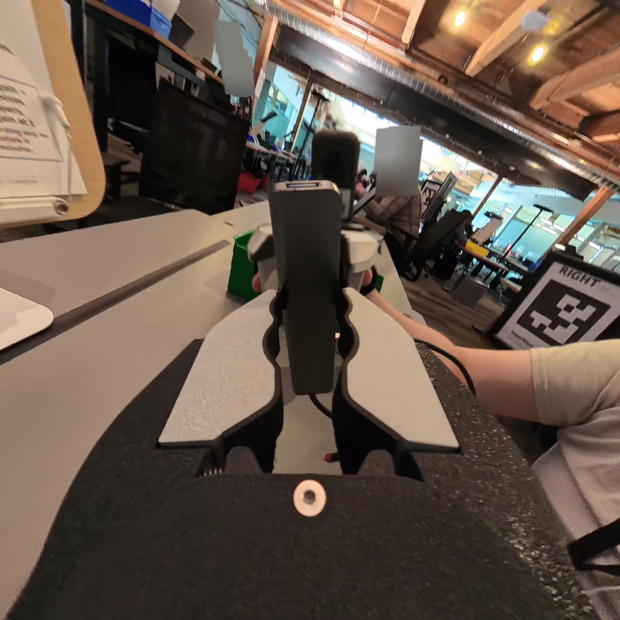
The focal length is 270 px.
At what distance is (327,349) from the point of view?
0.482 feet

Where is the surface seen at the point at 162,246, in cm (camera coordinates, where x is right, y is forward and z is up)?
(-29.0, 53.1, 12.6)

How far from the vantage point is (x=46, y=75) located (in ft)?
0.737

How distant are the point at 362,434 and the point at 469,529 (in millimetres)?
28

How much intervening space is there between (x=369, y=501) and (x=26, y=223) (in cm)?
31.8

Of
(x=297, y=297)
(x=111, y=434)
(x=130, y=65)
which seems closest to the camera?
(x=111, y=434)

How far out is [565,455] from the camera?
351 millimetres

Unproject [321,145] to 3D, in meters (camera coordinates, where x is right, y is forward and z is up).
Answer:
(0.011, 0.242, 0.149)

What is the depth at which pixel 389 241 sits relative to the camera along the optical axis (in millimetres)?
2207

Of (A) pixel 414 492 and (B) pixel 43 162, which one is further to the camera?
(B) pixel 43 162

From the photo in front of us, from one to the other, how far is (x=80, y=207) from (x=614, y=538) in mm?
632

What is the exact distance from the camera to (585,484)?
316mm

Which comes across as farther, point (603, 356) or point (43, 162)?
point (603, 356)

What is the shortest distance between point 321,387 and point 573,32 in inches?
226.19

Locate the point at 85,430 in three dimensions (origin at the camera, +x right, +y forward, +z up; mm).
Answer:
(-188, 226, -100)

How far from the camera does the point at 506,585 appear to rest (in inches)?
1.56

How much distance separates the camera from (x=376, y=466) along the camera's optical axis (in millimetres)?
57

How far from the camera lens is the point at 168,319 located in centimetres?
37.3

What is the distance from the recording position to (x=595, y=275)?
2.132ft

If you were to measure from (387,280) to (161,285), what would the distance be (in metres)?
0.877

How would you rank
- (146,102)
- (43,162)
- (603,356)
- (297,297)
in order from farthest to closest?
(146,102) > (603,356) > (43,162) > (297,297)

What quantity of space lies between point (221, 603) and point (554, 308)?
37.94 inches
